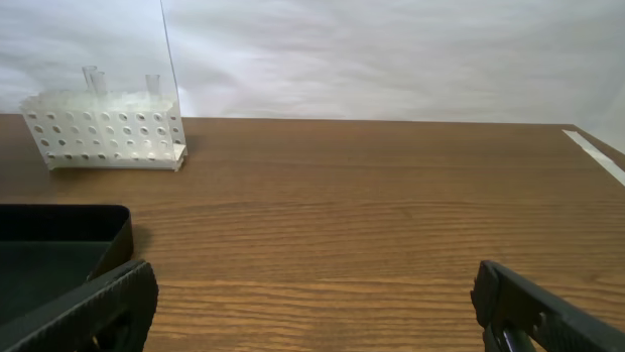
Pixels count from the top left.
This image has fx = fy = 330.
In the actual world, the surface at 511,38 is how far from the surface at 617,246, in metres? 0.366
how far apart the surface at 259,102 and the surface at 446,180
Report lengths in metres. 0.351
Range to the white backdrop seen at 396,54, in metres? 0.572
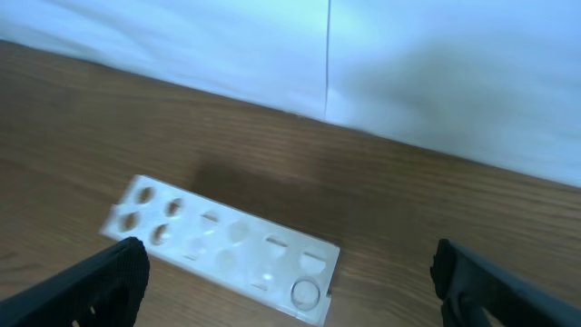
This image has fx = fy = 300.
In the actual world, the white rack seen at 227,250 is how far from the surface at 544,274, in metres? 0.287
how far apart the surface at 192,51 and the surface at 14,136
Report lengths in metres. 0.280
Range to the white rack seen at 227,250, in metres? 0.218
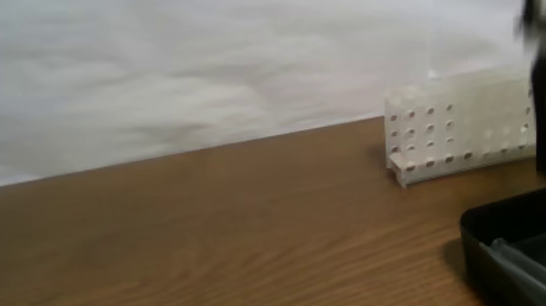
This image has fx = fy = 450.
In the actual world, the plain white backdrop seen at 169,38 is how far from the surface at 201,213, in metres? 0.230
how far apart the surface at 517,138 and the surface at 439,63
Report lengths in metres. 0.195
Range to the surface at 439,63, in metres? 0.627
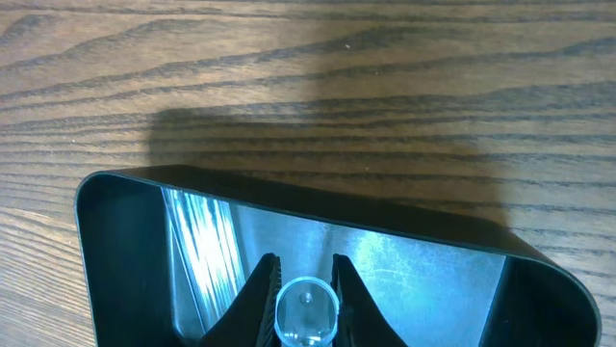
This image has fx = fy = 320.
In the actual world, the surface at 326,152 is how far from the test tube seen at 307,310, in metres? 0.077
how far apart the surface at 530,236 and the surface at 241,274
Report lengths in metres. 0.135
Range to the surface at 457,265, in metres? 0.134
